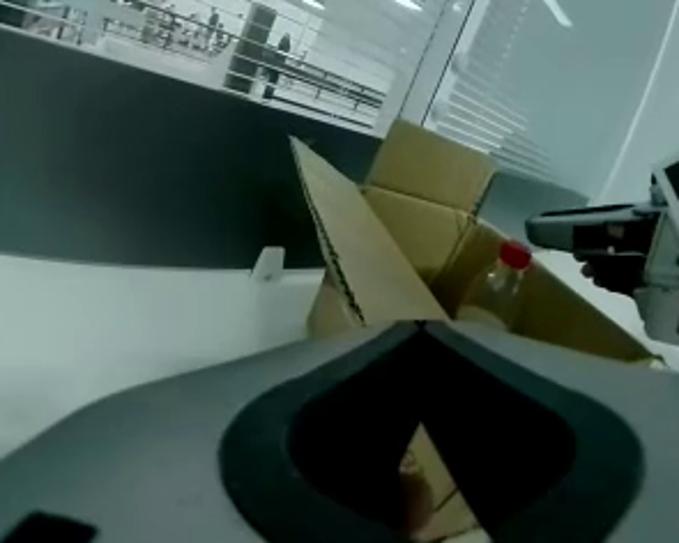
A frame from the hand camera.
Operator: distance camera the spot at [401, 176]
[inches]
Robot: 15.8 in from the camera.
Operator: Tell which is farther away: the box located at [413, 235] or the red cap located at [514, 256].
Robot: The box sits farther back.
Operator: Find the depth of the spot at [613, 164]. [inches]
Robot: Depth: 46.9 in.
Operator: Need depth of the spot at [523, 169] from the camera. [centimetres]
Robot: I'd say 82.4 cm.
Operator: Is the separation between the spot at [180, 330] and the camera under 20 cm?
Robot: no
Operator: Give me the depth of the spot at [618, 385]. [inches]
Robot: Estimated at 2.5 in.
